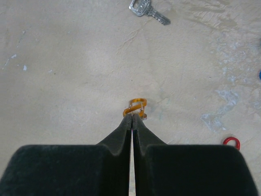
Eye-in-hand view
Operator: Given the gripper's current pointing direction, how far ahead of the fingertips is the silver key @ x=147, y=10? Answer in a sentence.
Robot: Projected onto the approach axis, the distance from the fingertips to the silver key @ x=147, y=10 comes to 12.8 cm.
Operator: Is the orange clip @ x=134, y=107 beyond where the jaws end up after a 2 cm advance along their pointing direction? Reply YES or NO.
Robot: YES
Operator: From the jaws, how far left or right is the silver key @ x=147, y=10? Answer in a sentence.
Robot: Compared with the fingertips, the silver key @ x=147, y=10 sits off to the side by 1.9 cm right.
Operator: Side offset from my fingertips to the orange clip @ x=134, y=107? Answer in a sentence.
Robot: The horizontal offset in the image from the tool tip to the orange clip @ x=134, y=107 is 0.3 cm right.
